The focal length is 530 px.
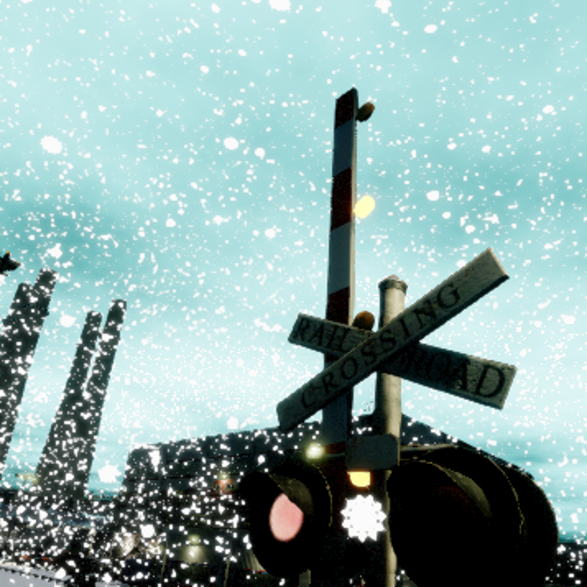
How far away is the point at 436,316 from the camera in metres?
3.33

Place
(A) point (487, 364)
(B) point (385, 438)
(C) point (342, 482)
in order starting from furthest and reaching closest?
(C) point (342, 482) → (B) point (385, 438) → (A) point (487, 364)

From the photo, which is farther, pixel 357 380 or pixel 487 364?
pixel 357 380

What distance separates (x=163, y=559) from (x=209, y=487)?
12793 millimetres

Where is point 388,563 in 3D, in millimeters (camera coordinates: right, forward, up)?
(578, 2970, -1625)

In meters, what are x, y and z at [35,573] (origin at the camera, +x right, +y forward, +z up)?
(-24.58, 49.28, -27.04)

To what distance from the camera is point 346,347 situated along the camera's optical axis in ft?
12.6

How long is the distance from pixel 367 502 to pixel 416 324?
153 cm

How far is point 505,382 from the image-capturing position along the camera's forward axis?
2.84 metres

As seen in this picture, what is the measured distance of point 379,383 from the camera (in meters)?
3.53

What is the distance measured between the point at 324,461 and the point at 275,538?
0.60m

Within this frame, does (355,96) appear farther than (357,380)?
Yes

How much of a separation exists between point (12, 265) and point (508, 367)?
36.2ft

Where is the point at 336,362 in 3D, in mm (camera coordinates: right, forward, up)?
(325, 3797, -527)

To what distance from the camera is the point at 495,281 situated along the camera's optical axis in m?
3.13

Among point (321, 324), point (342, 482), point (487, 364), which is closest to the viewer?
point (487, 364)

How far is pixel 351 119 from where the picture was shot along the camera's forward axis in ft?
17.2

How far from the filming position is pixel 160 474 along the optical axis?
60.1 m

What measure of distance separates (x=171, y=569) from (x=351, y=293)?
4286 centimetres

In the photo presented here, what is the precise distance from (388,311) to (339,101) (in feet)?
8.88

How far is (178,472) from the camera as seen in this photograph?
191 ft

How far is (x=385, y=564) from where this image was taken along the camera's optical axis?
2.96 meters
